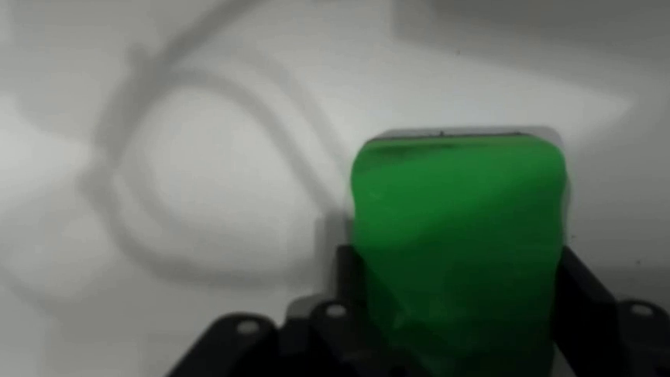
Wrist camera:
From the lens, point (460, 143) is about 0.154 m away.
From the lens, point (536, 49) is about 0.157 m away.
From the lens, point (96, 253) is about 0.189 m away.
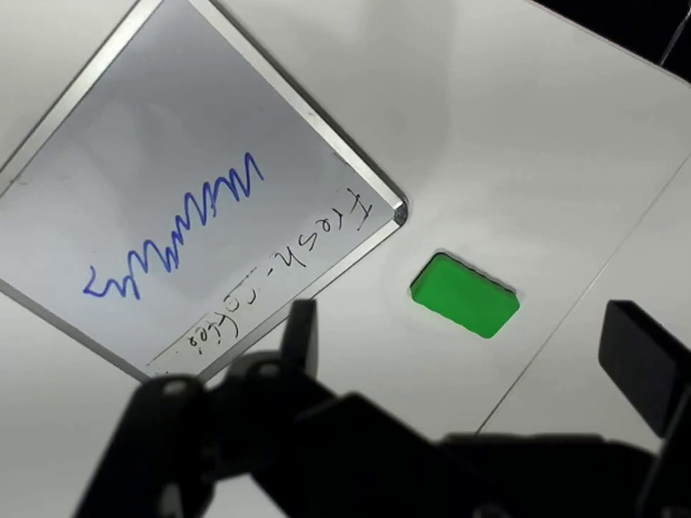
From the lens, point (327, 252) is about 0.522 m away.
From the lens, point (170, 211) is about 0.499 m away.
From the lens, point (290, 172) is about 0.480 m away.
